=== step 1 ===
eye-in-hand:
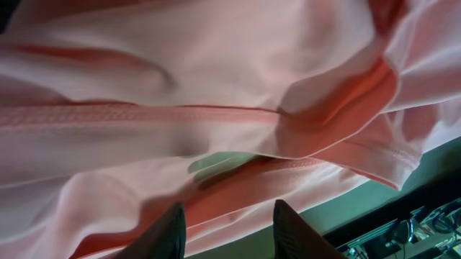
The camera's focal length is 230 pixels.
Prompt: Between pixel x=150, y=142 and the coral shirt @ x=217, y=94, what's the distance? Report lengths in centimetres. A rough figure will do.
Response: 4 cm

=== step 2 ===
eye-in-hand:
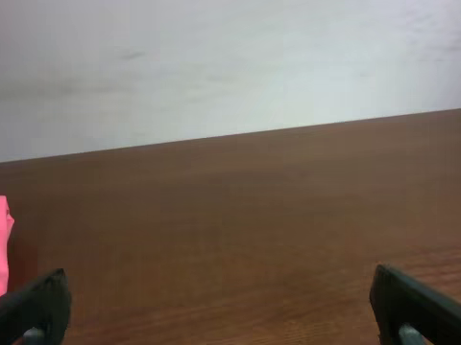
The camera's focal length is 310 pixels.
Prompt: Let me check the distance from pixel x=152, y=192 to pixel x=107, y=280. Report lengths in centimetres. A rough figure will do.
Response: 17 cm

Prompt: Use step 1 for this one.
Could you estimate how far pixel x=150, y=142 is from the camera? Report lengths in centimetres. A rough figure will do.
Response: 10 cm

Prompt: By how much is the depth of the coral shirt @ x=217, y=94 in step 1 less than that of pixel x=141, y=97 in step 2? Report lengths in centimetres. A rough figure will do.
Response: 47 cm

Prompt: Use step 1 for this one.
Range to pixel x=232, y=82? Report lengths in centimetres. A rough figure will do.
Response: 10 cm

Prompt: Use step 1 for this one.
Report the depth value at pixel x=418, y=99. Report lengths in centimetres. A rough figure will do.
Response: 14 cm

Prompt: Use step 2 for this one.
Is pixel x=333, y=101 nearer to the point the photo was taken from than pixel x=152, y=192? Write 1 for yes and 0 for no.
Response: 0

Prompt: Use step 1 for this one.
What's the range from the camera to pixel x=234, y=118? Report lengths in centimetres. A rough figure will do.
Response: 11 cm

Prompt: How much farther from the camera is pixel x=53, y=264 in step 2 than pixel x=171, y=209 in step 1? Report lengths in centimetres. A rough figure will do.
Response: 26 cm

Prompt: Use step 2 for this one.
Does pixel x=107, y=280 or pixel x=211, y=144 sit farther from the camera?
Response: pixel x=211, y=144

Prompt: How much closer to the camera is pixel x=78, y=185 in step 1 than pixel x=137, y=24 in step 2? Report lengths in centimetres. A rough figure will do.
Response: 41 cm

